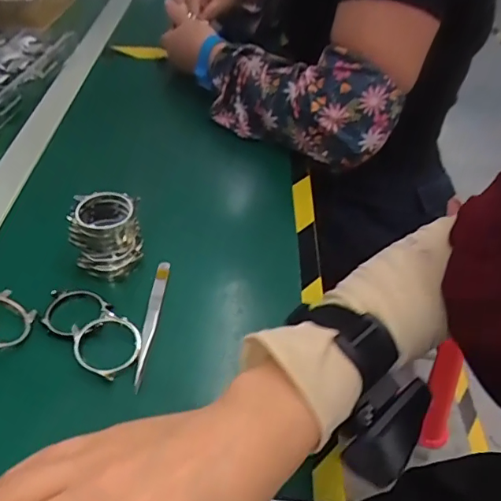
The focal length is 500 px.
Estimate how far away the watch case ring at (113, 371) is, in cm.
37.2
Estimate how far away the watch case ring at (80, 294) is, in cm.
39.5
